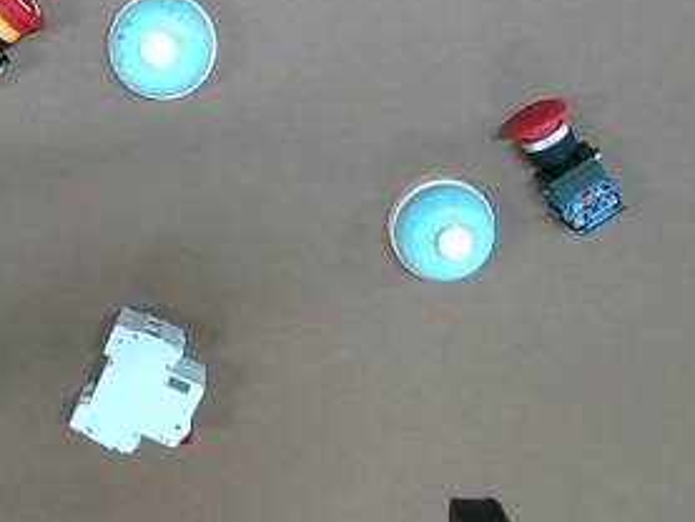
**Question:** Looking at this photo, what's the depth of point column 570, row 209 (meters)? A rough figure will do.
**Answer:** Approximately 0.60 m.

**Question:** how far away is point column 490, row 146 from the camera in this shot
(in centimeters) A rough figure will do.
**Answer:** Approximately 61 cm.

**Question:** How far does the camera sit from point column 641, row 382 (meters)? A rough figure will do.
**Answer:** Approximately 0.66 m.

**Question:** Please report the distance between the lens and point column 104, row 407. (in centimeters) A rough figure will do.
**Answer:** Approximately 59 cm.

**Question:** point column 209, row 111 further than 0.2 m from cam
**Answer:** Yep.

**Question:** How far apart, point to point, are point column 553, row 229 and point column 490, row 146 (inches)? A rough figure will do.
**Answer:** Approximately 3 in.

